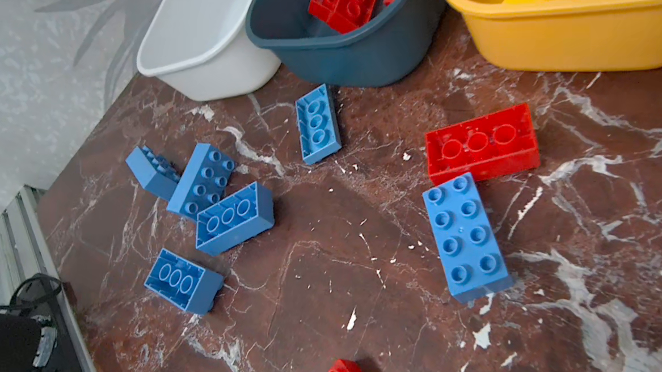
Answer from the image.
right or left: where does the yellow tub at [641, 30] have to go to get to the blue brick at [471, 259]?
Left.

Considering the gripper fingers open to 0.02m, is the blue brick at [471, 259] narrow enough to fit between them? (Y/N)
N.

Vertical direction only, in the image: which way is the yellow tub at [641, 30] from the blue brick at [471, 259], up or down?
Up.

